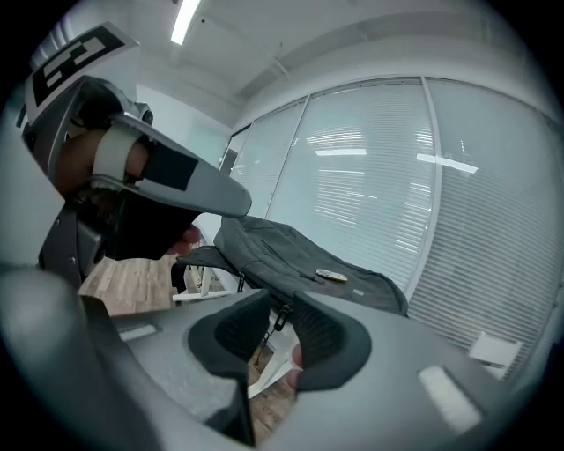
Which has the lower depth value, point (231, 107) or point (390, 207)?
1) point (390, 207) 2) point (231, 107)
1
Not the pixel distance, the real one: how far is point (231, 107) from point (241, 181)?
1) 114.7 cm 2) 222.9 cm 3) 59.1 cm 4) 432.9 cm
2
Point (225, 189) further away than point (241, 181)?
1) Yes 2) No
2
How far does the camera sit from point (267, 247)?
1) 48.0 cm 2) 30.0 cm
2
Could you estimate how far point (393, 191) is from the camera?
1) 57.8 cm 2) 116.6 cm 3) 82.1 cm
1
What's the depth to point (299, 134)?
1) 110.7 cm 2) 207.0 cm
1
